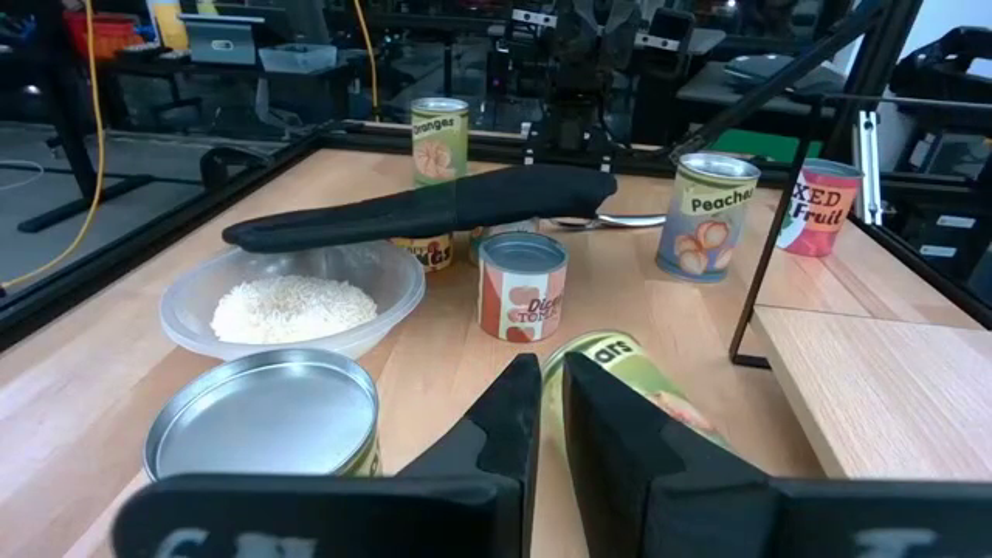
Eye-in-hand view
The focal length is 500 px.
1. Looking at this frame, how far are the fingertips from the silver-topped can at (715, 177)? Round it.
35 cm.
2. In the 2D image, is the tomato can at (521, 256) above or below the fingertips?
Above.
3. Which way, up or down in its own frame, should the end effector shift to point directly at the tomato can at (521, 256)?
Down.
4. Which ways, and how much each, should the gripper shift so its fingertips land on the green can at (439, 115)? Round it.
7 cm left, then 4 cm up, then 41 cm forward.
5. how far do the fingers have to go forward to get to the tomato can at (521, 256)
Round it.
24 cm.
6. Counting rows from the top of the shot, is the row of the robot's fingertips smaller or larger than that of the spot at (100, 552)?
Smaller.
